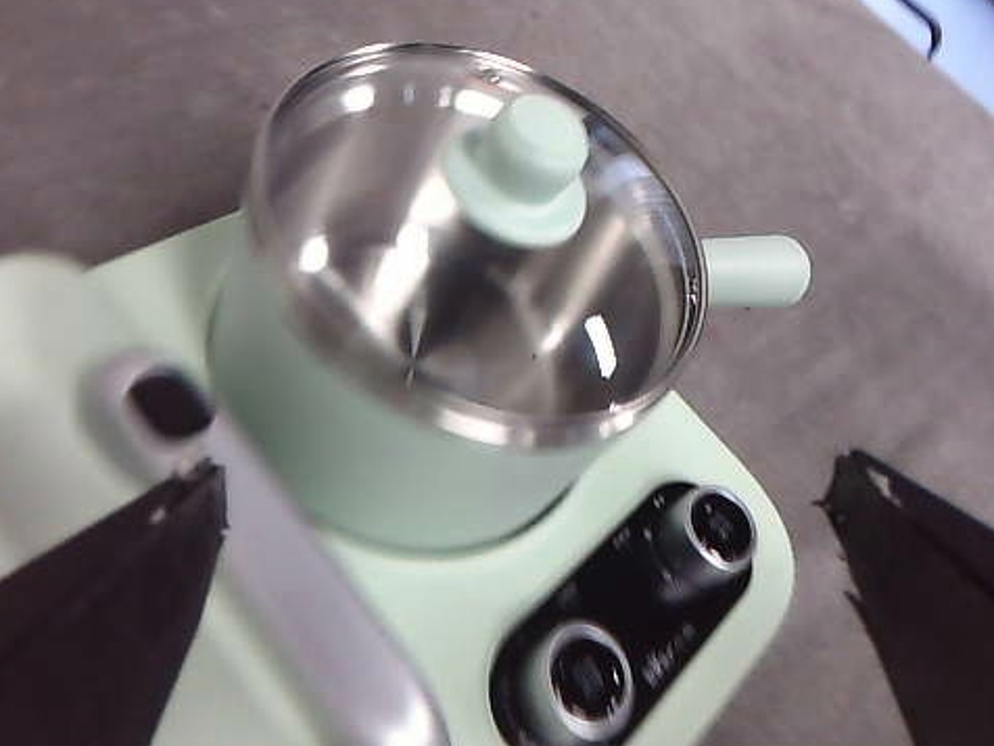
the lid forward distance from tips along the gripper's axis: 18 cm.
the lid left-right relation to gripper: Left.
